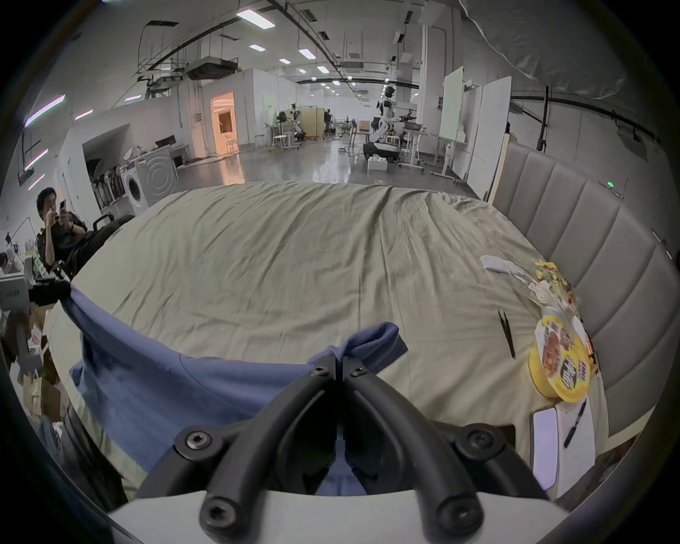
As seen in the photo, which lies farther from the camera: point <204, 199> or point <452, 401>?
Point <204, 199>.
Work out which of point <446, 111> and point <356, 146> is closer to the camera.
Point <446, 111>.
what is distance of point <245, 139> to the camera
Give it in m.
5.34 m.
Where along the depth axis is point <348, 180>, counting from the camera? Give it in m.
2.62 m.
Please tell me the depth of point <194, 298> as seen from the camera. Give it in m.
0.34 m.
